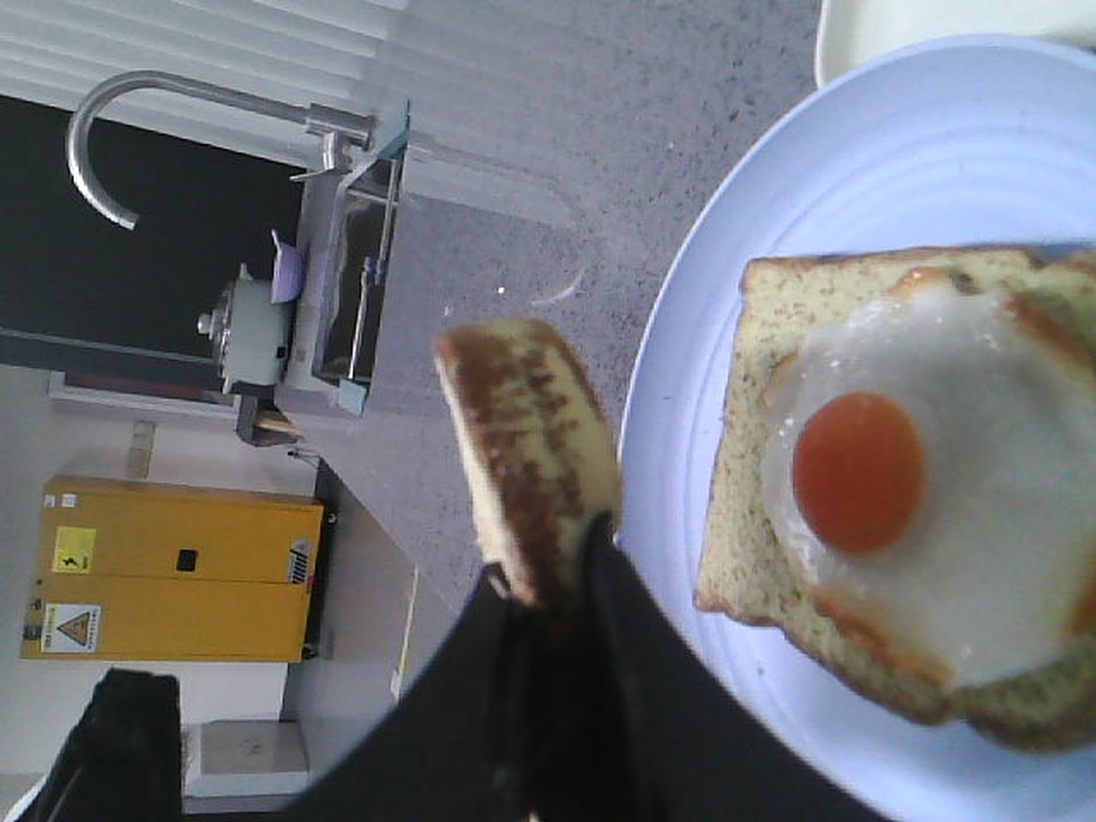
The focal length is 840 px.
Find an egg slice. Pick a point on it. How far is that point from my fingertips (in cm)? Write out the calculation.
Where the fingertips would meet: at (559, 621), depth ≈ 11.7 cm
Egg slice: at (891, 497), depth ≈ 16.2 cm
Ahead = object depth - fingertip depth = 16.2 - 11.7 = 4.5 cm
Right of the fingertips ≈ 6.4 cm
Down from the fingertips ≈ -1.2 cm
Total distance = √(ahead² + right² + down²) = √(4.5² + 6.4² + (-1.2)²) = 7.9 cm
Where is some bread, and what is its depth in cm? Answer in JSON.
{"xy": [523, 437], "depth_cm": 10.6}
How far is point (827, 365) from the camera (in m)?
0.18
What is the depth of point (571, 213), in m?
0.42
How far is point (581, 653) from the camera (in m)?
0.10
